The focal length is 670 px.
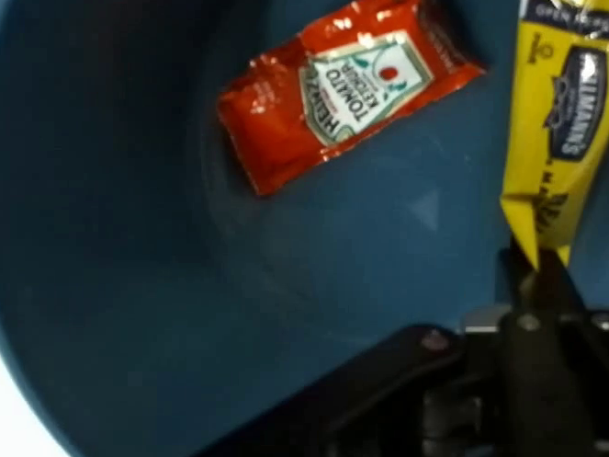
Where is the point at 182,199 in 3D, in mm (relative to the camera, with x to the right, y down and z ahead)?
(-30, -8, 176)

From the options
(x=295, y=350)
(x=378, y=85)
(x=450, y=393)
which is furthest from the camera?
(x=295, y=350)

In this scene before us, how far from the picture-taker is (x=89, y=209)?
15.7 centimetres

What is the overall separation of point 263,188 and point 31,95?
58mm

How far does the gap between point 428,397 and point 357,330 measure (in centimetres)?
8.1

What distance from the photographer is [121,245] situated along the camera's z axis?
164mm

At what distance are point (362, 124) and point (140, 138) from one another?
53 millimetres

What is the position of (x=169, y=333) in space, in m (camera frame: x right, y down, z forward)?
(-0.032, 0.025, 0.170)

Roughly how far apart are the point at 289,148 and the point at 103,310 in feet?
0.187

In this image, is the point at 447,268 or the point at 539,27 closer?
the point at 539,27

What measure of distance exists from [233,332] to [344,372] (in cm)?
7.5

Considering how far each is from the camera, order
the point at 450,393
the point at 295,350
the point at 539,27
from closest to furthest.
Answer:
the point at 450,393 → the point at 539,27 → the point at 295,350

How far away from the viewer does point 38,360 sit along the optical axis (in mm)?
144

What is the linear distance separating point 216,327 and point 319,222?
3.8cm

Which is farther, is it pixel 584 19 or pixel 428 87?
pixel 428 87

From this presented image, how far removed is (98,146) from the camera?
0.156m

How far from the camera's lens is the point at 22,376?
0.141 metres

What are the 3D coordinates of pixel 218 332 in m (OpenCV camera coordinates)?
(-0.021, 0.026, 0.179)

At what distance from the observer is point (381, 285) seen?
193 mm

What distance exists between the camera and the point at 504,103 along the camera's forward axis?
175 mm

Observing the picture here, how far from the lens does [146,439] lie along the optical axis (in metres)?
0.156

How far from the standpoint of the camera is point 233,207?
183 millimetres

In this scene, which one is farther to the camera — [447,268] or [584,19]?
[447,268]
